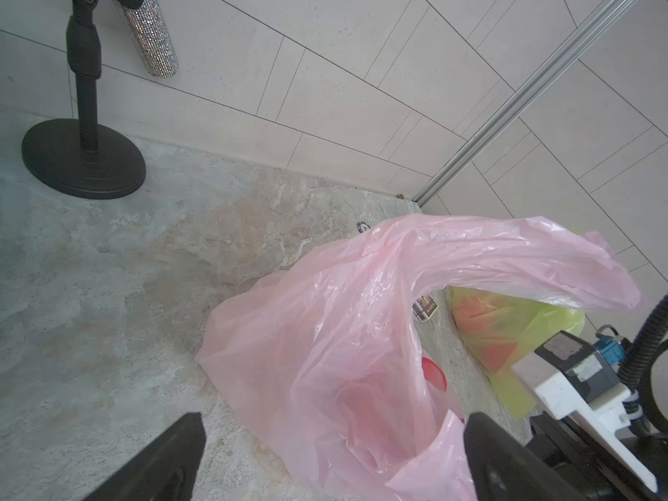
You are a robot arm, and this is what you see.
Relative to the end effector, the bag @ (x=315, y=322) falls on the left.
The gripper's remaining advance to be level with the bag @ (x=315, y=322) is 8 cm.
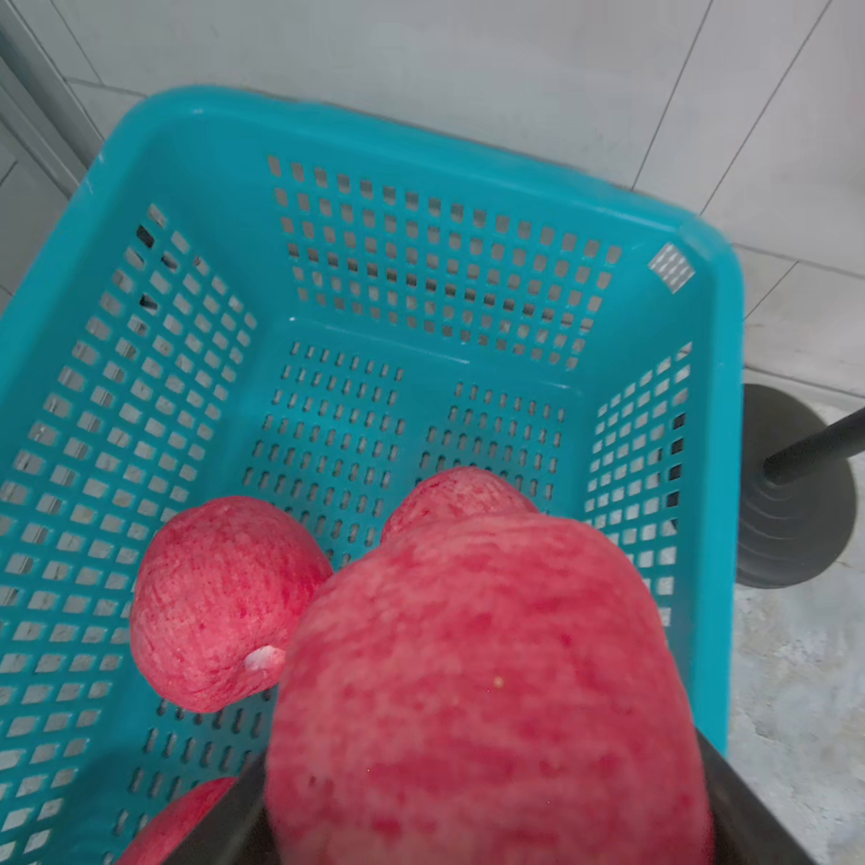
Relative to the end effector, the red apple @ (x=235, y=566) falls on the left.
The gripper's remaining advance to be level with the black round-based stand @ (x=797, y=517) is 16 cm.
